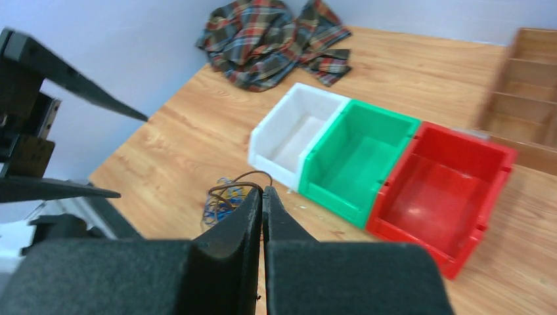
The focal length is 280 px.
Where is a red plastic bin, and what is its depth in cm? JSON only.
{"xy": [447, 177], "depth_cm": 43.6}
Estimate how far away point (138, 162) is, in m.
0.675
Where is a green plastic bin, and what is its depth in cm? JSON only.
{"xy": [355, 154], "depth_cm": 51.1}
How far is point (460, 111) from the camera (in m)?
0.501
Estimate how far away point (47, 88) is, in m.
0.609
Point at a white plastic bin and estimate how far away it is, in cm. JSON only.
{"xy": [291, 129], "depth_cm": 58.4}
